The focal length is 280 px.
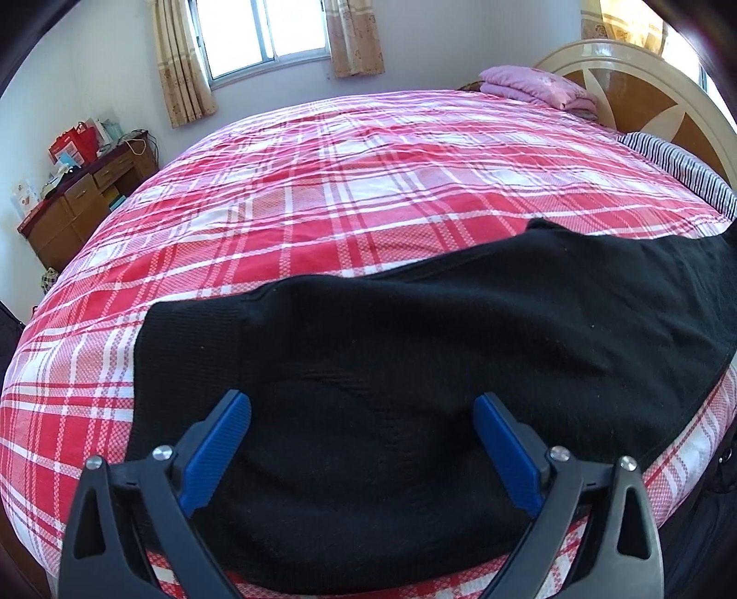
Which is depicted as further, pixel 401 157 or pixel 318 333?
pixel 401 157

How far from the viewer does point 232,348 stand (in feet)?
0.367

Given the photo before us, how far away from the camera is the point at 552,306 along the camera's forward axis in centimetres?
12.7

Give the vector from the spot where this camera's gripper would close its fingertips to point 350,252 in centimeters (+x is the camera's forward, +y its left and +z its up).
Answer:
(5.3, 0.6, 7.5)

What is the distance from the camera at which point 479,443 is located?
3.80 inches

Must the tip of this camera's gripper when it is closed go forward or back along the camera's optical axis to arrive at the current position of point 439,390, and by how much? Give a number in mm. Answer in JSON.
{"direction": "back", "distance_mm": 22}

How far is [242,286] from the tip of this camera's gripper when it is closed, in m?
0.098

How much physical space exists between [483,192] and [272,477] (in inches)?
10.66

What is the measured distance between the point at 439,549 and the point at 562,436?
0.070m

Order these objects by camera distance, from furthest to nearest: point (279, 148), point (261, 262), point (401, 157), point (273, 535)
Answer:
point (279, 148), point (401, 157), point (261, 262), point (273, 535)

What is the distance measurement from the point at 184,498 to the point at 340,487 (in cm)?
5.6

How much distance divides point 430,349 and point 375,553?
0.085 metres

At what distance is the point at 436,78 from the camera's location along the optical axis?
5.216ft

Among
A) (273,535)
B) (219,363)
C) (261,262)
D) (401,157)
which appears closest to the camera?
(273,535)

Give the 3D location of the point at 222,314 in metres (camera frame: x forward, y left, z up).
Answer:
(0.118, 0.063, 0.000)

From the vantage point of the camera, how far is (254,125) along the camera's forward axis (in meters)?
0.730

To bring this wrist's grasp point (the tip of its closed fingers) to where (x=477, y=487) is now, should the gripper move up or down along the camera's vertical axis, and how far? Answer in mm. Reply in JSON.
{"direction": "down", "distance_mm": 30}

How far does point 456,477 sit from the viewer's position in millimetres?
90

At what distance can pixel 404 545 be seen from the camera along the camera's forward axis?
0.072m

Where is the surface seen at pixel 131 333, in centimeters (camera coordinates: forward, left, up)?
(14.1, 15.1, -1.3)

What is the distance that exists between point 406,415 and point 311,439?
0.124 ft

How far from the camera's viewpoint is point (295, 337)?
0.120 metres

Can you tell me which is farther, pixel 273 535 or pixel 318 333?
pixel 318 333

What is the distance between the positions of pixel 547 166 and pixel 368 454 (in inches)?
16.20

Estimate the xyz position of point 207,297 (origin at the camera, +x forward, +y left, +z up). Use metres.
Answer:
(0.163, 0.098, 0.011)

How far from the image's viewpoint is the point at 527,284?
0.136m

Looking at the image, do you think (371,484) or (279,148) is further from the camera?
(279,148)
